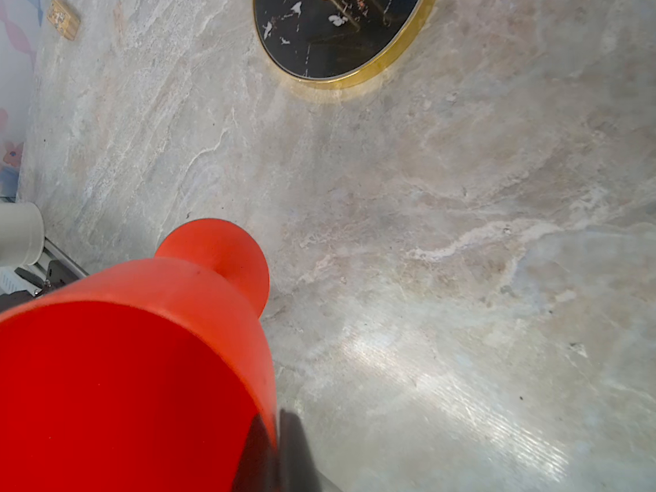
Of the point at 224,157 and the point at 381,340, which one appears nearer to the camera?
the point at 381,340

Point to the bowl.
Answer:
(85, 407)

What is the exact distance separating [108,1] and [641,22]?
1.722 ft

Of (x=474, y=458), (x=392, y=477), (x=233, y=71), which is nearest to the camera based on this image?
(x=474, y=458)

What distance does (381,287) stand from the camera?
0.313 metres

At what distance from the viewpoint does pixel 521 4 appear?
256 mm

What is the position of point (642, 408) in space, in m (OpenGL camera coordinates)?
(0.172, -0.083, -0.252)

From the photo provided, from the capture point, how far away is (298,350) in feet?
1.147

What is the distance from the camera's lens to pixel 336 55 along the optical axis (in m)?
0.292

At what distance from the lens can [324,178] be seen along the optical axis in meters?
0.326

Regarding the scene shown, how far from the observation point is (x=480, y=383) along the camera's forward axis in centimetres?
28.7

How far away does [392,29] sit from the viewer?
0.272 m

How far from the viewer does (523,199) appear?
0.266 metres

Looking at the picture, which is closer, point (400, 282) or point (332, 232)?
point (400, 282)

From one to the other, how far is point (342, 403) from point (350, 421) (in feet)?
0.047

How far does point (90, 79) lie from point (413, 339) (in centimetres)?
48.8

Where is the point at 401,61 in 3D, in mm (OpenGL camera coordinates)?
(52, 129, -290)

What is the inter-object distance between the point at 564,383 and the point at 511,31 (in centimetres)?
20.9
